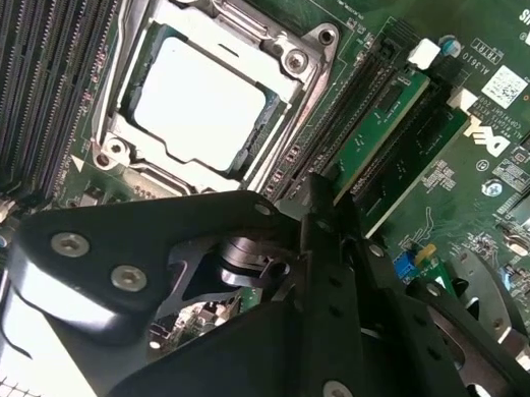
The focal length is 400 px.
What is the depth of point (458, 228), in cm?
18.5
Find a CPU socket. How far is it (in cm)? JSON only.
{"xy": [216, 90], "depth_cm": 15.3}
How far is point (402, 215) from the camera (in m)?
0.184
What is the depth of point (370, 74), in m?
0.153
